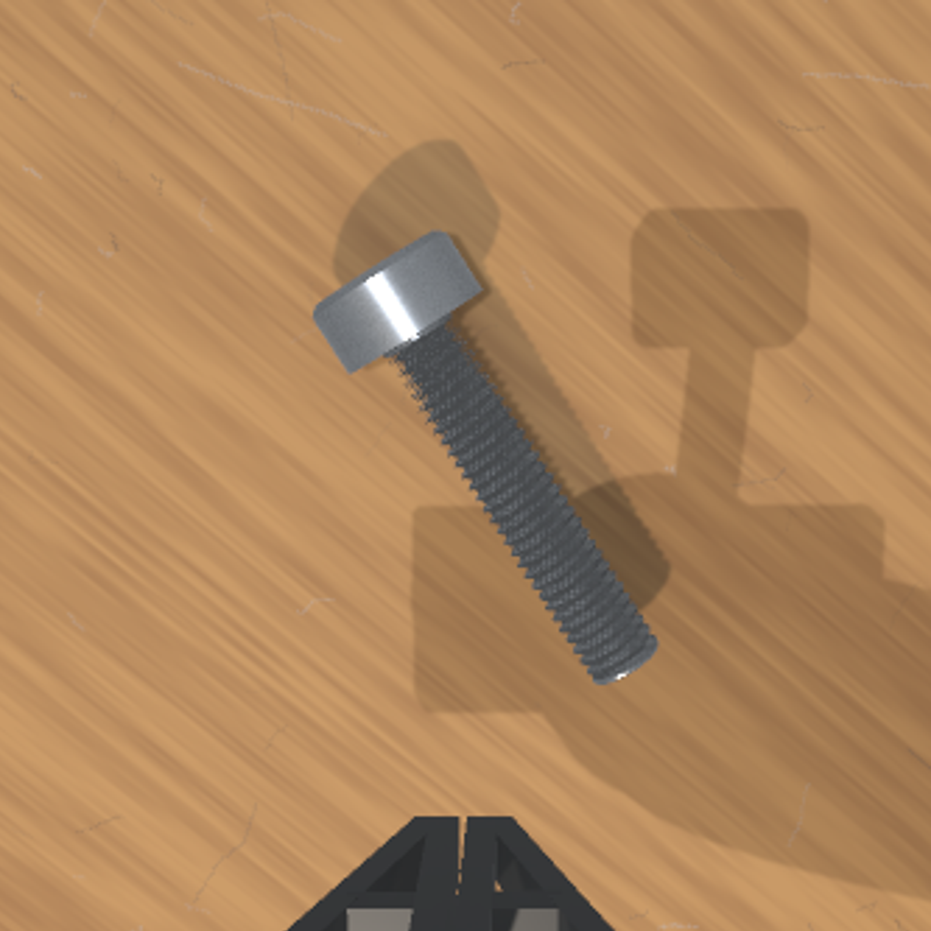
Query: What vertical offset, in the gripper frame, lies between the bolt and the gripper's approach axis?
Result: 0.005 metres up
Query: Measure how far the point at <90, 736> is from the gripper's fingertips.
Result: About 0.256 metres
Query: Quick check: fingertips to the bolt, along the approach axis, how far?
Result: About 0.195 metres
